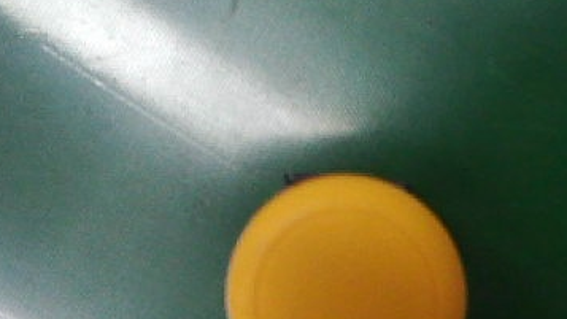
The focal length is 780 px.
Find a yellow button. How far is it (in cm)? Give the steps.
Pixel: (345, 297)
Opposite edges: (226, 296), (466, 296)
Size in the image = 466 - 226 = 240 px
Physical size ≈ 4.3 cm
Depth = focal length · physical size / size in the image = 780 · 4.3 / 240 = 14.0 cm
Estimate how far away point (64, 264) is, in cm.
19.6
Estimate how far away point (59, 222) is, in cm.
19.5
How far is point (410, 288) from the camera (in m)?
0.134
